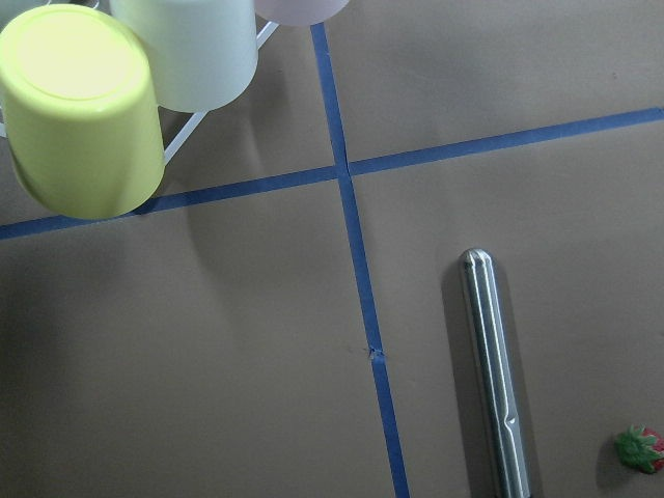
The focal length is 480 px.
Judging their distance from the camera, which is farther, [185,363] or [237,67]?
[185,363]

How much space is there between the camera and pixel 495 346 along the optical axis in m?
0.329

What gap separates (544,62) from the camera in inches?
13.56

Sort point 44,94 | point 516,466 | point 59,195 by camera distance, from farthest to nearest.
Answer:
1. point 516,466
2. point 59,195
3. point 44,94

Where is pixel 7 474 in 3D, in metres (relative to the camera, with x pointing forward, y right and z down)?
(0.342, -0.232, 0.159)

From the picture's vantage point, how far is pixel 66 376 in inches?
13.48

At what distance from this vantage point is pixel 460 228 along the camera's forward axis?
1.131 ft

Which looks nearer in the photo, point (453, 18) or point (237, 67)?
point (237, 67)

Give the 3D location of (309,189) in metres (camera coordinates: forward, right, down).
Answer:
(0.344, -0.016, -0.044)

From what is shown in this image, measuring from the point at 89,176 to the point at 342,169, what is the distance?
17.2 cm

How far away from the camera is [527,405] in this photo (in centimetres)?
34.6

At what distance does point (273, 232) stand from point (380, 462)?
181 millimetres

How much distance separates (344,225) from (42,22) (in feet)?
0.689

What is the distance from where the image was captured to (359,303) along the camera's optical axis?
1.130 feet

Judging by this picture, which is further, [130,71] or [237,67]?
[237,67]

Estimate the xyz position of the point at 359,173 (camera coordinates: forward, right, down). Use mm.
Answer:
(344, 19, -56)

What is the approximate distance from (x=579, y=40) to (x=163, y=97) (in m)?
0.290

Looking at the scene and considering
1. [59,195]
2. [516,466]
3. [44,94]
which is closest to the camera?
[44,94]

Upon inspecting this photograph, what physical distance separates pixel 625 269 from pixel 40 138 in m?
0.366

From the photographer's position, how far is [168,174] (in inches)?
13.49

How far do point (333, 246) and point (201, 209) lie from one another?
0.097 m

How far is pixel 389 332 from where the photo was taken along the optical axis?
34.5 cm

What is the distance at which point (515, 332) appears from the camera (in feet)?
1.134
